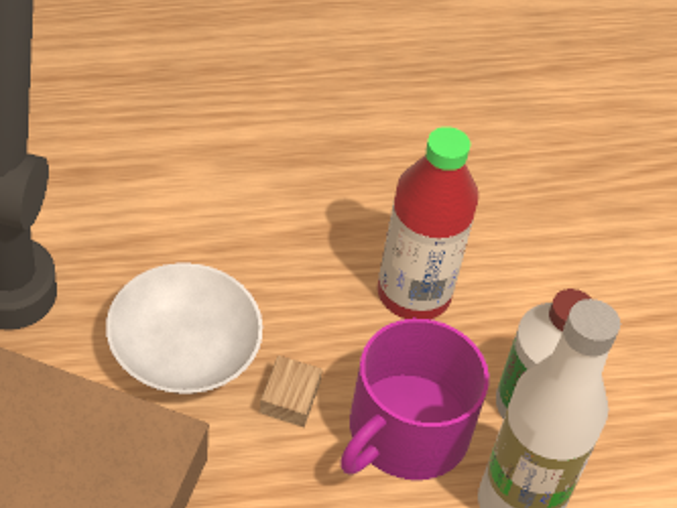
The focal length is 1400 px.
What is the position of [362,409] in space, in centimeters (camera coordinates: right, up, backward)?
(1.7, -11.1, -102.6)

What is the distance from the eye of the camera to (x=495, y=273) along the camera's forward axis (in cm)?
117.7

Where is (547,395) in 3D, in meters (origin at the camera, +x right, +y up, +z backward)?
(0.130, -0.088, -0.912)

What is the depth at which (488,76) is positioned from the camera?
4.319 feet

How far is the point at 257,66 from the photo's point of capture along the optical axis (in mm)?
1298

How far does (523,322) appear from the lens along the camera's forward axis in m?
1.04

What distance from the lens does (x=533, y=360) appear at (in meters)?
1.02

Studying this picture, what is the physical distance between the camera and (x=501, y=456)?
982mm

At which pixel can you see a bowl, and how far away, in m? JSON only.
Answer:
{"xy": [183, 328], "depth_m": 1.108}

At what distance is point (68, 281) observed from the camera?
3.702 ft

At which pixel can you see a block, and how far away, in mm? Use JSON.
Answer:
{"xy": [291, 391], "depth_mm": 1063}

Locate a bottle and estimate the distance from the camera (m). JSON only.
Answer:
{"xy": [551, 425], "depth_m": 0.920}

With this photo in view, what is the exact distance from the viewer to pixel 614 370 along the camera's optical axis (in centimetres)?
113.0
